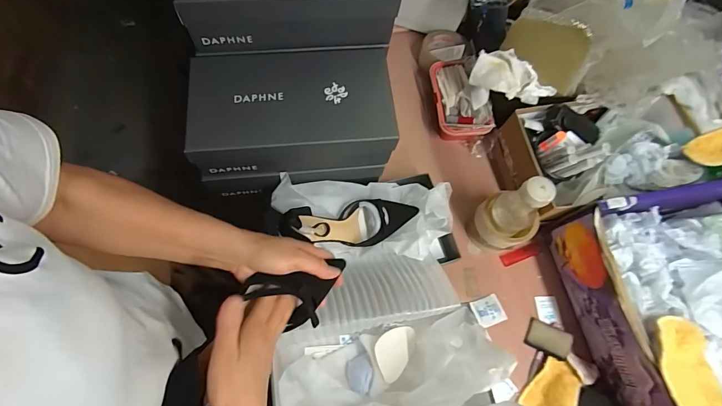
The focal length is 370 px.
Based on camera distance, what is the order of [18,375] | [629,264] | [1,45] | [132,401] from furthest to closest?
[1,45] > [629,264] > [132,401] > [18,375]

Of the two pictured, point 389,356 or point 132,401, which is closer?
point 132,401

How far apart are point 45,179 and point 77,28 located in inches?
62.34

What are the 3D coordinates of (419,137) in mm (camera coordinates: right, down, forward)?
(117, -136, 766)

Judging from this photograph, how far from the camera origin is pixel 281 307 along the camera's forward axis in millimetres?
412

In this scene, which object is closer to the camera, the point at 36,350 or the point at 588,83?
the point at 36,350

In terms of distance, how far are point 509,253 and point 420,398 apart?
297 mm

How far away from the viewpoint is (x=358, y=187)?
0.638 meters

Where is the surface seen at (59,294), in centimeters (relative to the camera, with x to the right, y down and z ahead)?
(-19.5, 5.9, 22.7)

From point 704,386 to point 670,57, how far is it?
42.5cm

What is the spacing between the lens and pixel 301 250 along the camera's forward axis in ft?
1.389

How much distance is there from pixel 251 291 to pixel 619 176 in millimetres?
620

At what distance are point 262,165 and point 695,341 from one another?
0.620 m

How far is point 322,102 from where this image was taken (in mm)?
532

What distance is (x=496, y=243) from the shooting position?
63.0 centimetres

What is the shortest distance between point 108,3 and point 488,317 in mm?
1810

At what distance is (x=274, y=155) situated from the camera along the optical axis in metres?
0.531

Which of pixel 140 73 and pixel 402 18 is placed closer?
pixel 402 18

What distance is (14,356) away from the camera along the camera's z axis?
0.196 meters

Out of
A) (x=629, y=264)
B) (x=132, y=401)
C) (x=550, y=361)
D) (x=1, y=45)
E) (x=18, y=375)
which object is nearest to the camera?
(x=18, y=375)

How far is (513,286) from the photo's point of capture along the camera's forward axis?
0.662 m

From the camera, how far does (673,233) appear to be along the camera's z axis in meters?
0.560

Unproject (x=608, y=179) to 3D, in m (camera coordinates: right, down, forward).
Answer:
(0.415, -0.042, 0.656)
